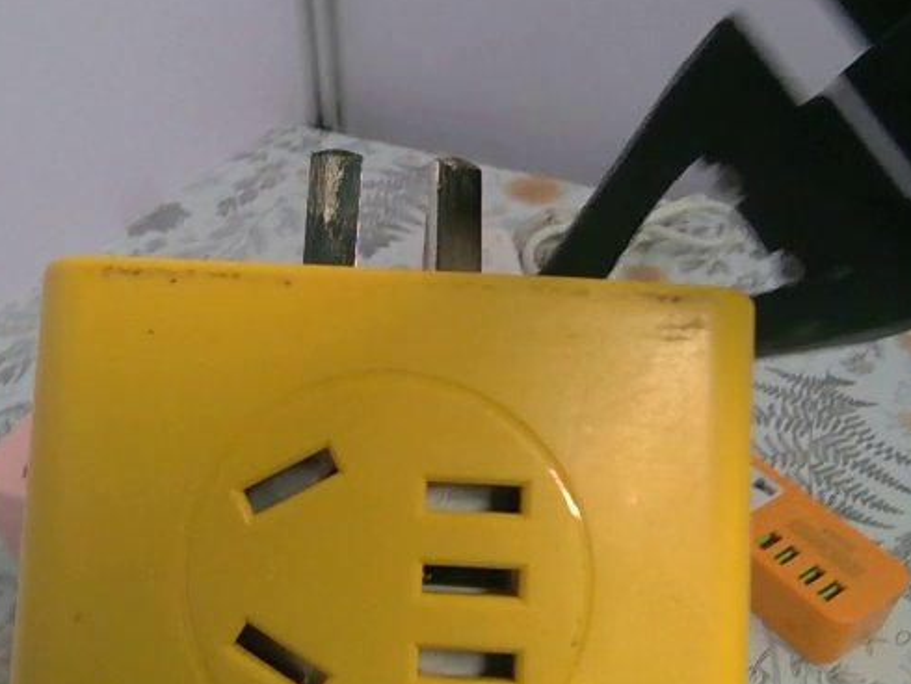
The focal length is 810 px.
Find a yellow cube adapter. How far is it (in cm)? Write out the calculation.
Pixel: (339, 664)
Edge pixels: (24, 553), (749, 562)
Span in the image = sqrt((749 - 24)**2 + (562 - 553)**2) = 725 px
Actual span ~ 5.5 cm
Depth = focal length * actual span / span in the image = 810 * 5.5 / 725 = 6.1 cm
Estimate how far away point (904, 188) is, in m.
0.142
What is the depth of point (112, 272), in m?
0.063
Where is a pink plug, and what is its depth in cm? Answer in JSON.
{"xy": [0, 476], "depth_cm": 33.2}
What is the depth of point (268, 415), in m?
0.061
